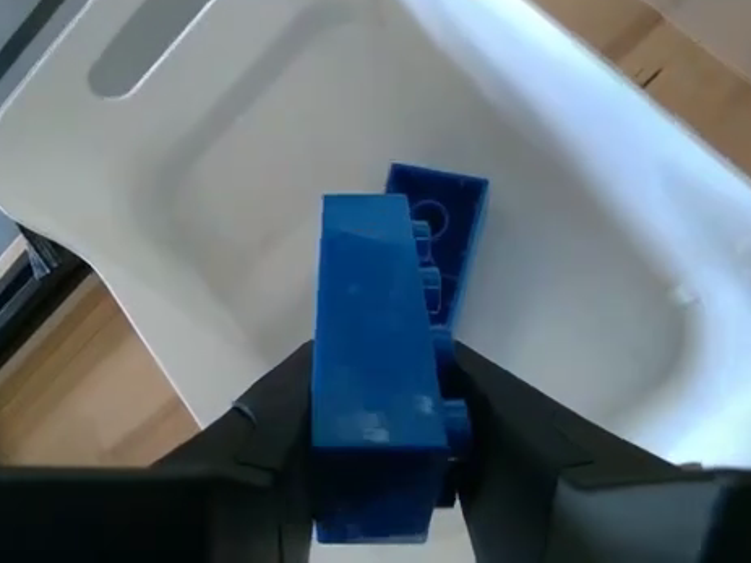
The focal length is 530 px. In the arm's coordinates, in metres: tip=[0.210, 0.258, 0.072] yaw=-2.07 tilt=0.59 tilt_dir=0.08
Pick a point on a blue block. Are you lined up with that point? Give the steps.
Blue block: pixel (369, 338)
Going straight down, the gripper lands at: (389, 367)
Offset right in the picture ≈ 0.002 m
Offset up in the picture ≈ 0.006 m
Picture right, in the arm's axes = (cos(yaw), sin(yaw)) = (cos(-2.07), sin(-2.07)) = (-0.479, -0.878)
Picture up, in the arm's axes = (-sin(yaw), cos(yaw)) = (0.878, -0.479)
Move = offset right · picture right + offset up · picture up = 0.002 · (-0.479, -0.878) + 0.006 · (0.878, -0.479) = (0.004, -0.005) m
New position = tip + move = (0.210, 0.258) + (0.004, -0.005) = (0.214, 0.253) m
Length of the move = √(0.004² + (-0.005)²) = 0.006 m
Lined up (within 0.02 m)? 0.006 < 0.02, so yes
